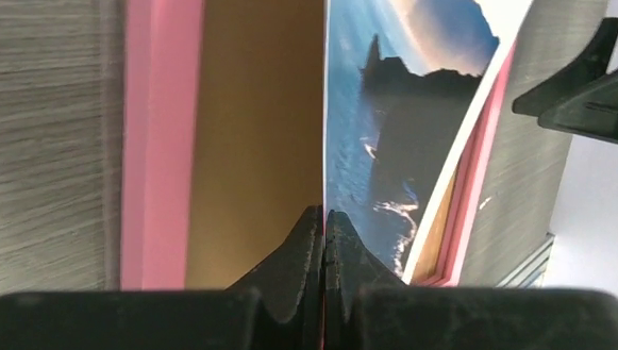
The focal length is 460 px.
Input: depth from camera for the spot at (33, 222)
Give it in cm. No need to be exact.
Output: ~19 cm
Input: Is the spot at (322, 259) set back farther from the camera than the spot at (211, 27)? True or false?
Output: False
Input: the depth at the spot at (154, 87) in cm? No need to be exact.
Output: ~19 cm
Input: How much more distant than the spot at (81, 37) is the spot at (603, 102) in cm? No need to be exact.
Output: ~17 cm
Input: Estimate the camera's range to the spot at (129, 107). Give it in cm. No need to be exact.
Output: ~20 cm
